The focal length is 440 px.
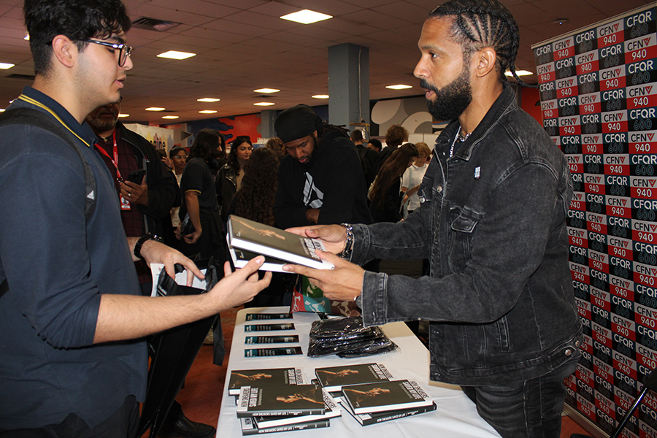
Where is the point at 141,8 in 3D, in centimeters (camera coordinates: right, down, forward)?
(-248, -280, 592)

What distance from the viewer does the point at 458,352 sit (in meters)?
1.32

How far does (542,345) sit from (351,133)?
6.76m

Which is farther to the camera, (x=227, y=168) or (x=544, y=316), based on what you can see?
(x=227, y=168)

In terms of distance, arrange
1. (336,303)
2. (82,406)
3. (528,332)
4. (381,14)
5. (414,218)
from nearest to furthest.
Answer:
(82,406), (528,332), (414,218), (336,303), (381,14)

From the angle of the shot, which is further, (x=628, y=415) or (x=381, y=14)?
(x=381, y=14)

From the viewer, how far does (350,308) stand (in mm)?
2254

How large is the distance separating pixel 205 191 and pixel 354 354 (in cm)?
271

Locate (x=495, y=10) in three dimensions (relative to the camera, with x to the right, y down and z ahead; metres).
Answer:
(0.47, -0.59, 1.25)

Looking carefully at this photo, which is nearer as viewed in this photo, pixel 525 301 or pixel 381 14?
pixel 525 301

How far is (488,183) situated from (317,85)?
38.4 feet

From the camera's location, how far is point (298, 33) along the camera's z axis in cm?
729

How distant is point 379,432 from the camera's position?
1260 mm

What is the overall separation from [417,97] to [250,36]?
792cm

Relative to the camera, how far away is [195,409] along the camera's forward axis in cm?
300

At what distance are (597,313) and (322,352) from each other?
6.07 ft

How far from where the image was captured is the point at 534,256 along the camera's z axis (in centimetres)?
110

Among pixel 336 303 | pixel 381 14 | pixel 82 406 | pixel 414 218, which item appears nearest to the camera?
pixel 82 406

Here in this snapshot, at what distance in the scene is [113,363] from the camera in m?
1.14

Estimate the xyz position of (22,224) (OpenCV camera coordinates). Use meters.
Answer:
(-0.60, 0.01, 0.88)

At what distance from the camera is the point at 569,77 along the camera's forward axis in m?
2.70

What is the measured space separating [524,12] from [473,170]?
6.19 metres

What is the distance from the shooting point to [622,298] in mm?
2459
